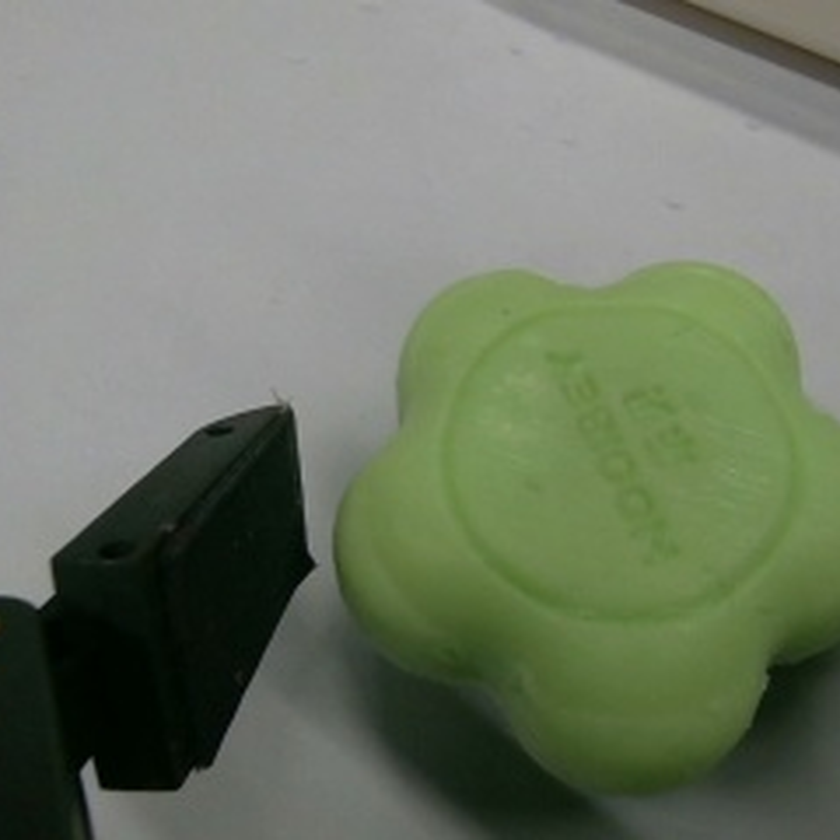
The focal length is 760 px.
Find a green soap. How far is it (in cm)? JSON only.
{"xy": [621, 509], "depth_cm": 7.9}
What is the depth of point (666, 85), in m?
0.159
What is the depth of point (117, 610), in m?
0.062
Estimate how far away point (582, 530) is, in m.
0.078
